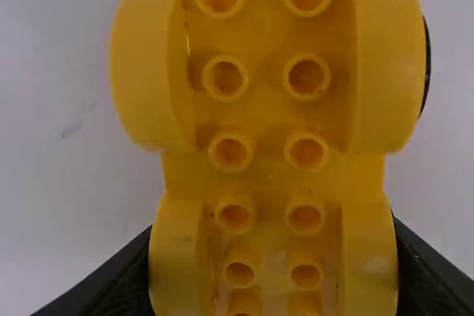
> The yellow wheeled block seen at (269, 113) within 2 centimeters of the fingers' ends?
no
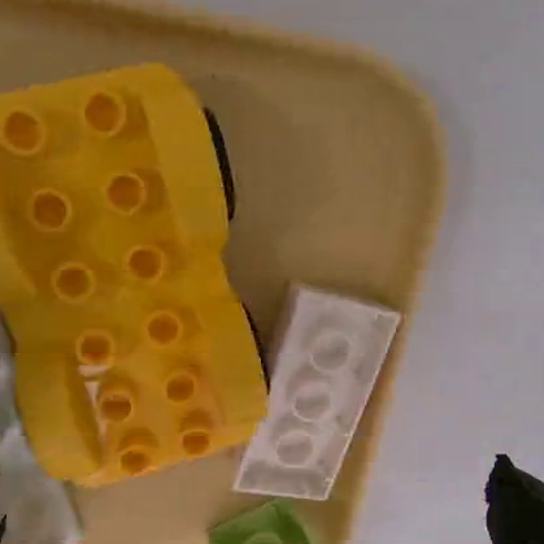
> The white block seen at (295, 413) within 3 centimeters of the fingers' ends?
no
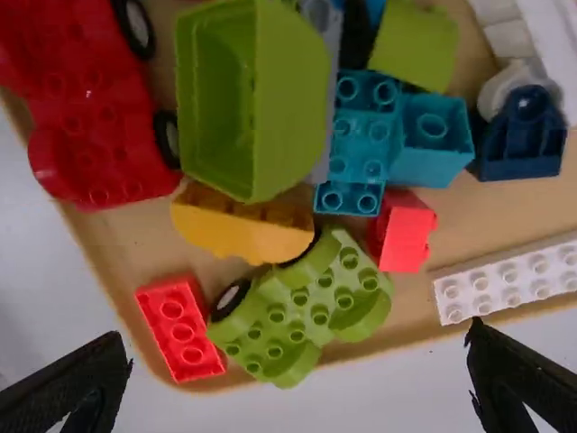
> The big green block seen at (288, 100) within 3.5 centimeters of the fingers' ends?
no
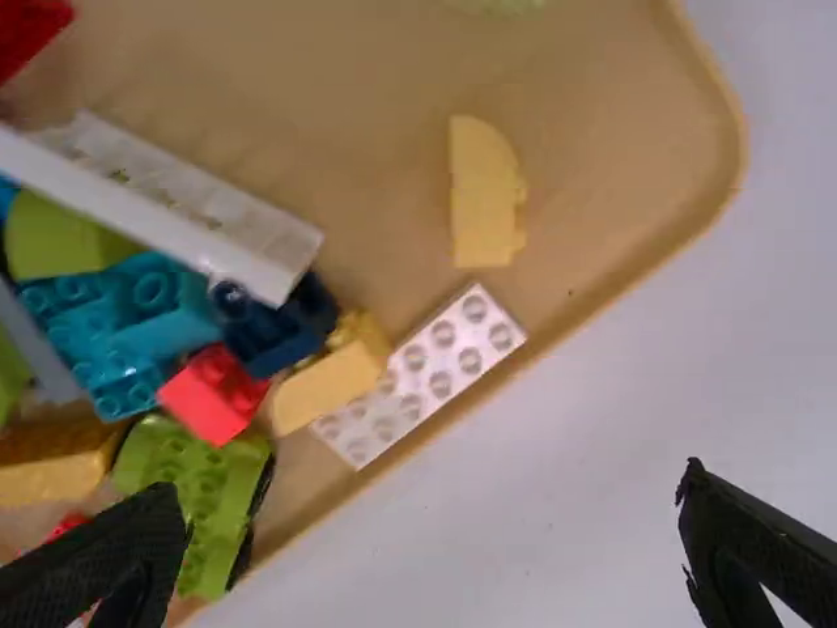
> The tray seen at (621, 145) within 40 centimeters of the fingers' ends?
yes
